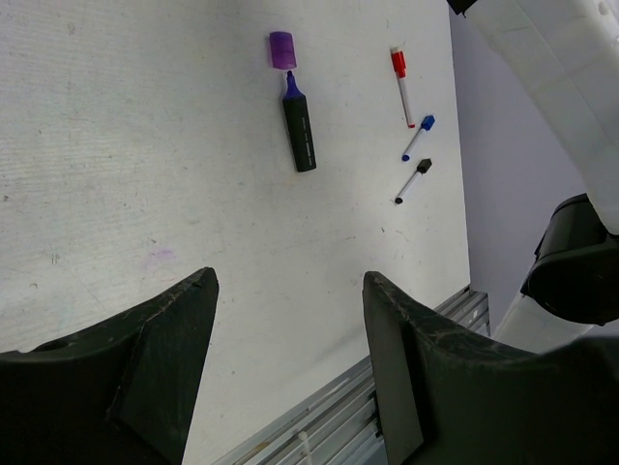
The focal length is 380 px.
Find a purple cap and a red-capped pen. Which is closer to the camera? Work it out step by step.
Purple cap: pixel (282, 47), depth ≈ 36.2 cm
Red-capped pen: pixel (398, 60), depth ≈ 51.6 cm
Compare the depths: 36.2 < 51.6
Closer: purple cap
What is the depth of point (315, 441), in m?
0.425
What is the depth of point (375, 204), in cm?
49.6
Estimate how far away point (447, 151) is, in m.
0.642
